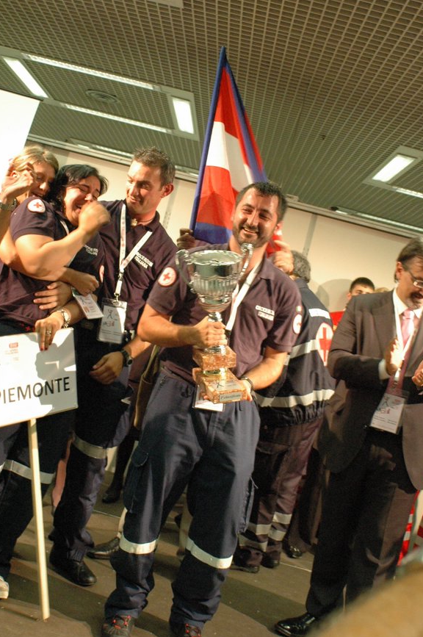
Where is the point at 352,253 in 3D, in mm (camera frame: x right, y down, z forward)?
(1399, -655, 6192)

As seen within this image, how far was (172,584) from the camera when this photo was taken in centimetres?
254

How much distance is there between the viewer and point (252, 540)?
3.75 meters

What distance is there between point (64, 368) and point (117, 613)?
3.12ft

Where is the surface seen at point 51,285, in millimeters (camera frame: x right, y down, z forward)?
(-671, -139, 2575)

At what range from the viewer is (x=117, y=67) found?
4957 mm

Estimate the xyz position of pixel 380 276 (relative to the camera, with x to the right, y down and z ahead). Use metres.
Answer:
(1.69, -0.42, 6.24)

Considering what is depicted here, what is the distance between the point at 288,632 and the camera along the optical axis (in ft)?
9.35

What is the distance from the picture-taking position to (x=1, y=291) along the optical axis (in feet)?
8.37

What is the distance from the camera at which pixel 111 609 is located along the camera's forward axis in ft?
7.94

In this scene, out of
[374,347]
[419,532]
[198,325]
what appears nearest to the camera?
[198,325]

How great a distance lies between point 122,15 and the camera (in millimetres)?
4141

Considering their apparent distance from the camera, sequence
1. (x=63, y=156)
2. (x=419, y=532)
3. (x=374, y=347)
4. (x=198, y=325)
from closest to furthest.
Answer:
(x=198, y=325) < (x=374, y=347) < (x=419, y=532) < (x=63, y=156)

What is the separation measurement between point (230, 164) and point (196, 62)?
1682 millimetres

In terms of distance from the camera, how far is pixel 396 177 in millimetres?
5880

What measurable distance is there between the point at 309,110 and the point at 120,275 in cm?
272

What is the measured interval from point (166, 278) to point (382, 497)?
4.27 ft

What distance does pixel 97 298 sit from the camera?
289 centimetres

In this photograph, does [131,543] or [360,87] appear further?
[360,87]

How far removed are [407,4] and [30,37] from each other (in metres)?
2.91

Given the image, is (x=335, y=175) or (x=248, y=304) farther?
(x=335, y=175)

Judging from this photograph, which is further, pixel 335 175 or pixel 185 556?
pixel 335 175

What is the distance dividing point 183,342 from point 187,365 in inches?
7.0
